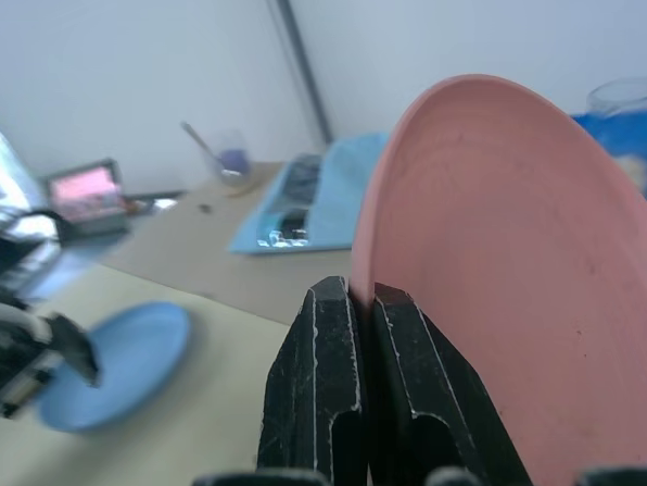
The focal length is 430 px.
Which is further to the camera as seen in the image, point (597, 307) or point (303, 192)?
point (303, 192)

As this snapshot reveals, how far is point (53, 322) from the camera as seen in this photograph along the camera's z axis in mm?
300

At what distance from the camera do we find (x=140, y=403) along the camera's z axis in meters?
0.464

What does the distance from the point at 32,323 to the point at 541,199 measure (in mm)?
319

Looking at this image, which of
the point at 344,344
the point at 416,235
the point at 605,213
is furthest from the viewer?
the point at 605,213

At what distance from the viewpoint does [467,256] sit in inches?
5.78

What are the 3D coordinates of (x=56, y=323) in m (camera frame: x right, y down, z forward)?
(-0.187, 0.057, 0.300)

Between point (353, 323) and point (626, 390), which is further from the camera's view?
point (626, 390)

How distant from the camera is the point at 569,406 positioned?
0.148 meters

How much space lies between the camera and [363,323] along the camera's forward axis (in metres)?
0.081

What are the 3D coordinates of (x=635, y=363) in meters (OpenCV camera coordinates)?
(0.123, 0.048, 0.170)

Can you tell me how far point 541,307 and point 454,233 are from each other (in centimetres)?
4.8

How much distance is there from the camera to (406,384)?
6.2cm

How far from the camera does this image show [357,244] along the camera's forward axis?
0.299ft

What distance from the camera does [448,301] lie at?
0.438ft

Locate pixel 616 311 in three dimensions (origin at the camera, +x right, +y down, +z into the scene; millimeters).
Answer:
(121, 28, 178)

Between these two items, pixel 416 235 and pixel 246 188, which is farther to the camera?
pixel 246 188

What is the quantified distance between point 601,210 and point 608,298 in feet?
0.127

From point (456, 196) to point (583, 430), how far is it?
0.296 ft

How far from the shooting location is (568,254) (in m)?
0.178

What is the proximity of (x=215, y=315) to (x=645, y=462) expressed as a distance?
475 mm

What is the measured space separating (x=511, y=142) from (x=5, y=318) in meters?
0.314

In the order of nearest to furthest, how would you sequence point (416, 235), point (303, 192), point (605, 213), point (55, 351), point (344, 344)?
point (344, 344) → point (416, 235) → point (605, 213) → point (55, 351) → point (303, 192)
